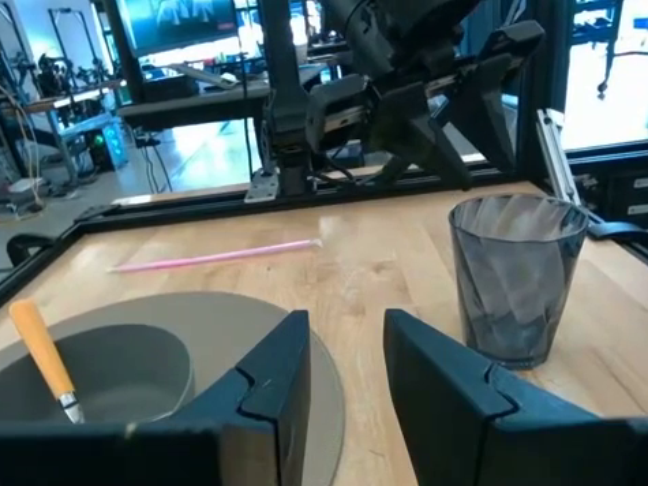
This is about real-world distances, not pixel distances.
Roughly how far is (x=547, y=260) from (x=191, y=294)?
1.252 ft

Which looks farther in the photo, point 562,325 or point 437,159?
point 562,325

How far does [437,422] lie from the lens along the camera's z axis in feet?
0.247

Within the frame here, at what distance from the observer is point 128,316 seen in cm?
49.2

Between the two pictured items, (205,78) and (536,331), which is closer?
(536,331)

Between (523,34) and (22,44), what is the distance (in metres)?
4.944

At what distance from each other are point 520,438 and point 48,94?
4.858 metres

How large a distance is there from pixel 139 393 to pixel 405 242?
37.1 cm

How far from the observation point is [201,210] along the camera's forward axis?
75.8 cm

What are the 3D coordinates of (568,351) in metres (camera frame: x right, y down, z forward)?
(0.200, 0.089, 0.369)

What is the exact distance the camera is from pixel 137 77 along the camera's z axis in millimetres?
1100

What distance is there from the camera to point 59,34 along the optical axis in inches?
161.49

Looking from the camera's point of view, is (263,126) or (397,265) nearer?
(397,265)

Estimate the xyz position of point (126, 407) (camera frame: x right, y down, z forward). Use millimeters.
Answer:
(-163, 135, 352)

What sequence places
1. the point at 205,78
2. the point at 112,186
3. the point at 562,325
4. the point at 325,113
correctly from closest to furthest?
the point at 325,113
the point at 562,325
the point at 205,78
the point at 112,186

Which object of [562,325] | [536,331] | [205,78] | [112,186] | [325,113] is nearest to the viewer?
[325,113]

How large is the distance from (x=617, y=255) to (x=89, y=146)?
475.6cm

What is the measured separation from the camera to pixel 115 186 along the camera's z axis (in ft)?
12.420

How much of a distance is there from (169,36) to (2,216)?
3.527 meters

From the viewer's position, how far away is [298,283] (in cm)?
52.2

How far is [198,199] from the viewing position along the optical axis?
31.92 inches

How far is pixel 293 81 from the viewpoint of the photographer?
2.096ft

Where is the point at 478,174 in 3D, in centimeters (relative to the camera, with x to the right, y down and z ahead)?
(25.1, -11.3, 73.8)
